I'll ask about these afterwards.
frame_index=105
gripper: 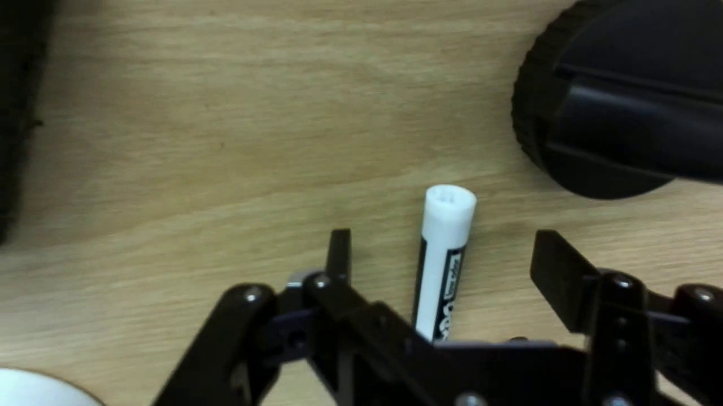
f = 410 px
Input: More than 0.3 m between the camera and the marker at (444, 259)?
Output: No
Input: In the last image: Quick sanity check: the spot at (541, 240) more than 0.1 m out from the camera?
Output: Yes
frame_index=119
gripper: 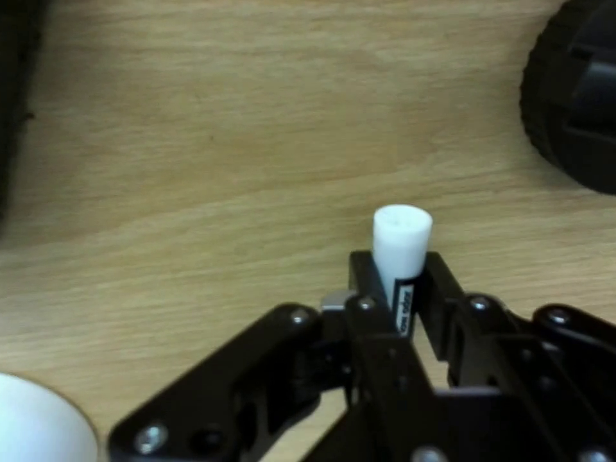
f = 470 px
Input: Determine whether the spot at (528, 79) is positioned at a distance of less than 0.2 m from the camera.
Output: Yes
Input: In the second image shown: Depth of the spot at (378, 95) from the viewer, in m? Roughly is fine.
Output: About 0.15 m
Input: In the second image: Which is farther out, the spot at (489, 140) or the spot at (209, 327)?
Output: The spot at (209, 327)
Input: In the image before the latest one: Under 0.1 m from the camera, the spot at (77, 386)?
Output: No
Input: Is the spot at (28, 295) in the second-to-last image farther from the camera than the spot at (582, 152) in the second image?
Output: Yes
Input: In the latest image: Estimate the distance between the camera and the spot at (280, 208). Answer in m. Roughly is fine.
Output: About 0.17 m
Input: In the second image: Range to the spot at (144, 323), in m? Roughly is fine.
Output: About 0.19 m
